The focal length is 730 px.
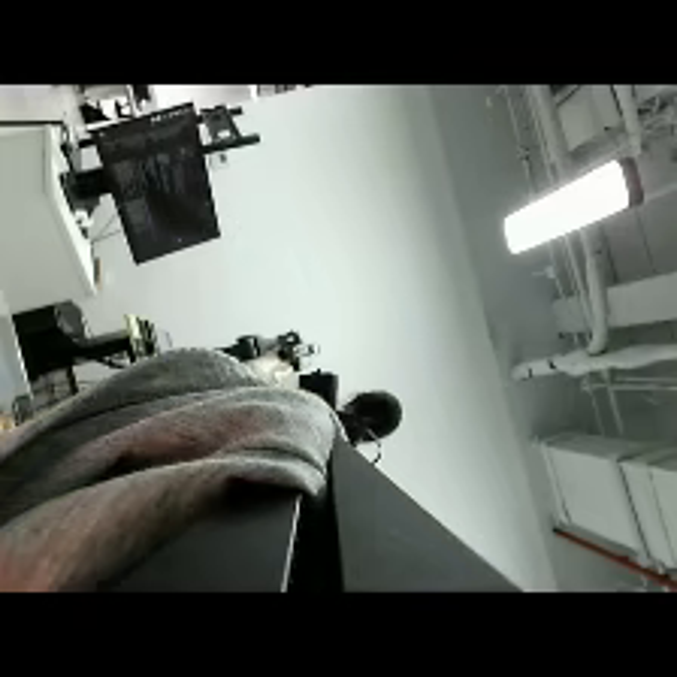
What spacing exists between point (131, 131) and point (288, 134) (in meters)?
2.394

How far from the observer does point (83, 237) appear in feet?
8.120

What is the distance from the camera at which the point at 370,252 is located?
468.2 cm

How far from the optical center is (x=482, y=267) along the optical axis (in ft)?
15.680

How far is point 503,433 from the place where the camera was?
4760 millimetres

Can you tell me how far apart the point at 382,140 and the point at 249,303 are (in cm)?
138.5

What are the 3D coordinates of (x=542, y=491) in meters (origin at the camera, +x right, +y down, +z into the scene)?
(1.494, 0.933, 4.778)

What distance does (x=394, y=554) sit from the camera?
11.0cm

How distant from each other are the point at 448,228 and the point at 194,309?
5.680ft

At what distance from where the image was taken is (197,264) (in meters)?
4.506

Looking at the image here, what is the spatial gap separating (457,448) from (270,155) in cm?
224.2

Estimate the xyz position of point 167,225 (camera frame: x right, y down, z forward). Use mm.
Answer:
(-552, -466, 2708)

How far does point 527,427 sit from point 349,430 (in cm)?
248.9

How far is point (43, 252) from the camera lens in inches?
89.15

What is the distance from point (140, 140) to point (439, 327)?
2.742 m

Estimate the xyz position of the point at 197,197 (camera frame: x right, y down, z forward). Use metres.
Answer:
(-0.433, -0.560, 2.674)

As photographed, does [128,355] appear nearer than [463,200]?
Yes

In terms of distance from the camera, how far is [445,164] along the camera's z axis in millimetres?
4781

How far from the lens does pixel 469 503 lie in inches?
185.21

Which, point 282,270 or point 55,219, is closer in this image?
point 55,219

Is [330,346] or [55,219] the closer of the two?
[55,219]
